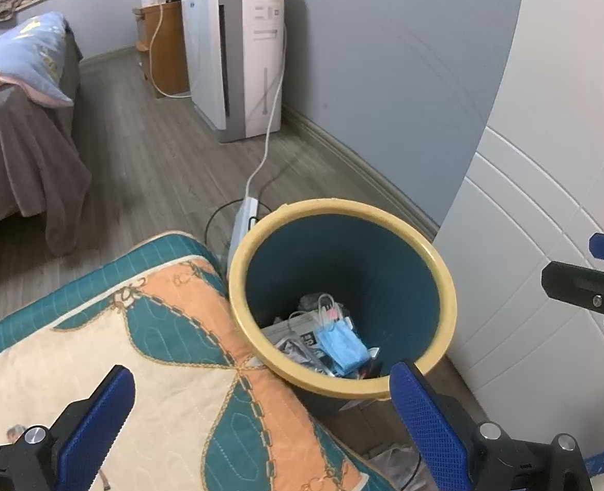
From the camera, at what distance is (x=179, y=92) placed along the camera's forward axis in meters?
1.384

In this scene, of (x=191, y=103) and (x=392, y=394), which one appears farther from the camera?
(x=191, y=103)

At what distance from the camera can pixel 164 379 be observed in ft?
0.884

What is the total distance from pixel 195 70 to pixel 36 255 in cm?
83.4

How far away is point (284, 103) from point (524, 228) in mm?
976

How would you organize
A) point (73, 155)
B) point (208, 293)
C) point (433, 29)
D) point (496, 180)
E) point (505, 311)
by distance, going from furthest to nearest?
point (73, 155)
point (433, 29)
point (505, 311)
point (496, 180)
point (208, 293)

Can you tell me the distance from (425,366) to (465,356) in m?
0.320

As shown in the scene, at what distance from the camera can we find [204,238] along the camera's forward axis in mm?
723

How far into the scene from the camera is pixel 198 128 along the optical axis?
110.6cm

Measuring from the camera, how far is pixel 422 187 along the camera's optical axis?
72.5 cm

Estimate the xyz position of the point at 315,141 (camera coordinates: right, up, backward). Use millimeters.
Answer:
(52, 347, -1029)

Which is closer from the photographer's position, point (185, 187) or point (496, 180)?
point (496, 180)

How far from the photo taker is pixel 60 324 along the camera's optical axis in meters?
0.285

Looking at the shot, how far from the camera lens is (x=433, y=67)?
0.556 meters

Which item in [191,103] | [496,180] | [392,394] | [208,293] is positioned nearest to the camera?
[392,394]

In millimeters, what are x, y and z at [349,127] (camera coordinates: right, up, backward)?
(142, 343, -880)

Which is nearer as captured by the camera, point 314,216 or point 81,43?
point 314,216

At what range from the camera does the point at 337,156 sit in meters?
0.966

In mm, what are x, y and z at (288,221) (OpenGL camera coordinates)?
(-17, 30, -401)

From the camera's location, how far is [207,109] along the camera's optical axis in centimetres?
104.1

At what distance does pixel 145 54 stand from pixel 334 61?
42.14 inches

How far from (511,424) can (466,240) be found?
1.146ft

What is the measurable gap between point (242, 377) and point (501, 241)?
0.394 metres
